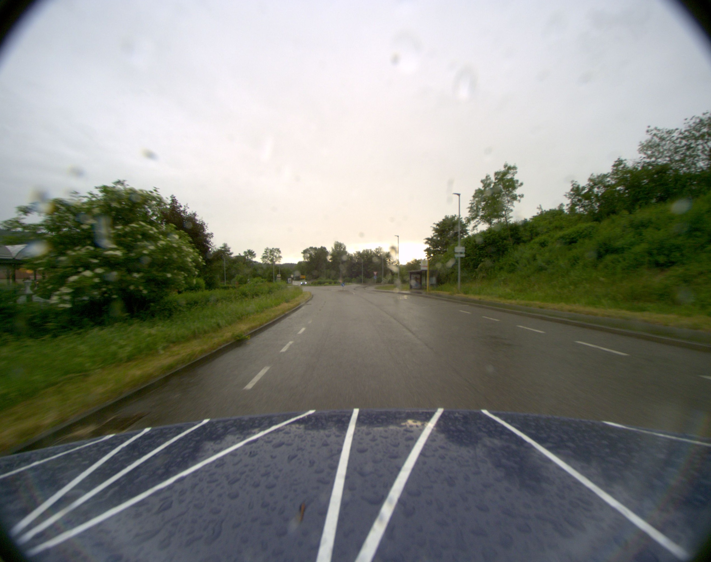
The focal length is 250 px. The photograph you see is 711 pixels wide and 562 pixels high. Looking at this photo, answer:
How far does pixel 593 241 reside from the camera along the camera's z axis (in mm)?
14288

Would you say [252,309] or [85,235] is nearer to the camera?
[85,235]

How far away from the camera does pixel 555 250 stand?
1521cm

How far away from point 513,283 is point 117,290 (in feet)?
63.7

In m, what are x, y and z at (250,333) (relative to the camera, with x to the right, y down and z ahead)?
(-3.35, 1.56, 7.85)

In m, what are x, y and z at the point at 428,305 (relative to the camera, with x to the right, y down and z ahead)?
(4.38, 1.29, 15.16)

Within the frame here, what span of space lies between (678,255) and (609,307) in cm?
348

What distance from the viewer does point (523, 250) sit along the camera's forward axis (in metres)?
19.0

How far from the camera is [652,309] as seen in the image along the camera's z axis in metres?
7.88

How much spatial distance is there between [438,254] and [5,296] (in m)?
33.8

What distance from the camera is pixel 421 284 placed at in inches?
1256

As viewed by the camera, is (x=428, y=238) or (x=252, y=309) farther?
(x=428, y=238)

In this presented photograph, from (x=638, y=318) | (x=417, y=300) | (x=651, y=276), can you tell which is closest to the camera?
(x=638, y=318)

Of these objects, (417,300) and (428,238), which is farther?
(428,238)

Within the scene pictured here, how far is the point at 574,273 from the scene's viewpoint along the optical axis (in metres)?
12.3

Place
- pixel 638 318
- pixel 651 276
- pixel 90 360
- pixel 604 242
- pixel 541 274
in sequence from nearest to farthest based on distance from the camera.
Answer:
pixel 90 360 → pixel 638 318 → pixel 651 276 → pixel 604 242 → pixel 541 274

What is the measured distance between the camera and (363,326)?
8.90m

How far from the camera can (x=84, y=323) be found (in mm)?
6369

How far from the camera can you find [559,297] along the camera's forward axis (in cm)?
1163

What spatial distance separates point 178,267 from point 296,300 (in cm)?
1294

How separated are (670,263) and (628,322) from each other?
15.7 ft

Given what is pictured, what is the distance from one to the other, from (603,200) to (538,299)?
14.9 meters

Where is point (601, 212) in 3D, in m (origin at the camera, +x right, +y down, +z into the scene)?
(19.41, -5.65, 19.78)
